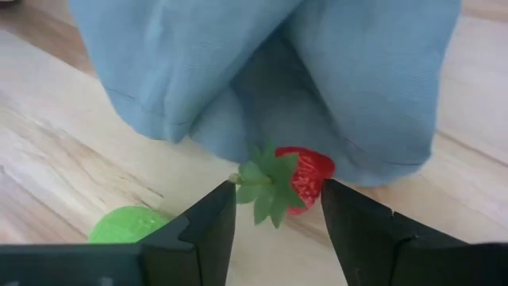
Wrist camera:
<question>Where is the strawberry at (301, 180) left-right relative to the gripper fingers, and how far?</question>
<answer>10mm right</answer>
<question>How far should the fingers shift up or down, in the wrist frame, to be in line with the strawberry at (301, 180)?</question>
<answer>1mm up</answer>
